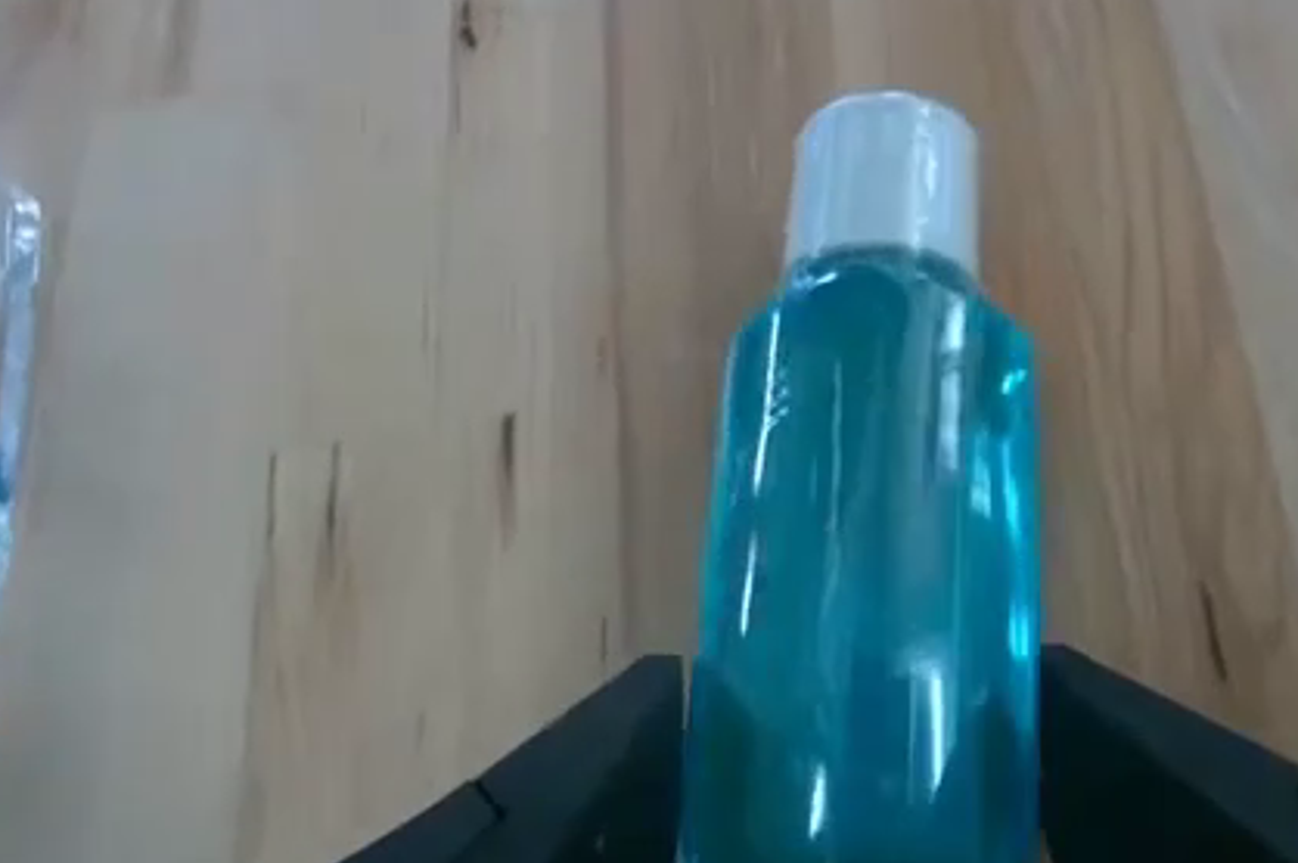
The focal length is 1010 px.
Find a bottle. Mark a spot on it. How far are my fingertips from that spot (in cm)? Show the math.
Where the fingertips would meet: pixel (866, 679), depth ~ 11.0 cm
Bottle: pixel (858, 665), depth ~ 8.9 cm
Ahead = object depth - fingertip depth = 8.9 - 11.0 = -2.1 cm
Right of the fingertips ~ -0.3 cm
Down from the fingertips ~ -0.5 cm
Straight-line distance = sqrt(ahead**2 + right**2 + down**2) = sqrt((-2.1)**2 + (-0.3)**2 + (-0.5)**2) = 2.2 cm
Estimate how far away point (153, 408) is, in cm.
14.6
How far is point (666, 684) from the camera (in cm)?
9.5
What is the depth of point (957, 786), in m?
0.088
